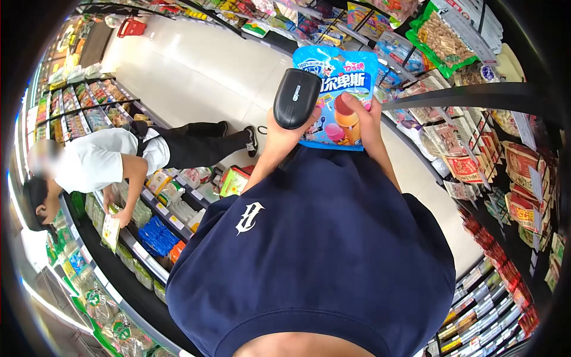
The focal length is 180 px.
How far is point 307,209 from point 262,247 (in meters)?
0.092

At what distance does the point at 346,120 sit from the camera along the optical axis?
319mm

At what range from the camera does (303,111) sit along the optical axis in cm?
26.9

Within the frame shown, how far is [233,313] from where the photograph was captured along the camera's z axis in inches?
5.93

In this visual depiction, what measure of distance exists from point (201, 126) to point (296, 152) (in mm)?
1075

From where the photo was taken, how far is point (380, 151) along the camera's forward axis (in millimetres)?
332

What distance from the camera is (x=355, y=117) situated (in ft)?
1.022

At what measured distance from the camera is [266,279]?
0.173 metres

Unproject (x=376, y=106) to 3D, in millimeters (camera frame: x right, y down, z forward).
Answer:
(165, -164, 302)

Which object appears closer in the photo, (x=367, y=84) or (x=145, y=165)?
(x=367, y=84)

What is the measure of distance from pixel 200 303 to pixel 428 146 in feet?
4.089

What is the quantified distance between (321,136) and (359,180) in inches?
5.02

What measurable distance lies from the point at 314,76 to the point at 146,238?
1118 millimetres

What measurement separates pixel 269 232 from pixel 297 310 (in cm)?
11.0

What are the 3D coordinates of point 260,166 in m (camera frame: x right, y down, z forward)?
(-0.060, -0.046, 0.352)

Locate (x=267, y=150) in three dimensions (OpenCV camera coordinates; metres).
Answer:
(-0.044, -0.075, 0.335)

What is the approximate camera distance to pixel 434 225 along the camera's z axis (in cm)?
25.8

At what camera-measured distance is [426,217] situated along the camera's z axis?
0.272 metres

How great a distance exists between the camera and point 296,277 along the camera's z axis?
0.559 feet
